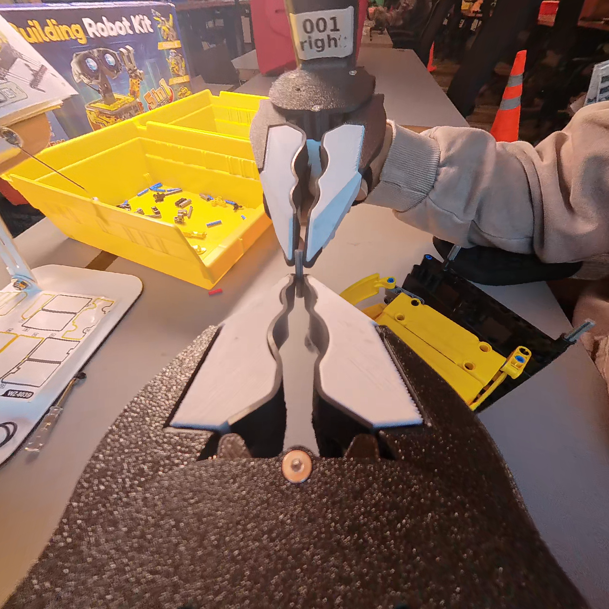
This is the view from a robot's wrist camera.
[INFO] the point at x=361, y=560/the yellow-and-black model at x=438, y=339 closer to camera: point at x=361, y=560
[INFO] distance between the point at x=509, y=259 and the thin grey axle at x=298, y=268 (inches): 13
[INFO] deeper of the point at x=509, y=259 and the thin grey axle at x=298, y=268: point at x=509, y=259
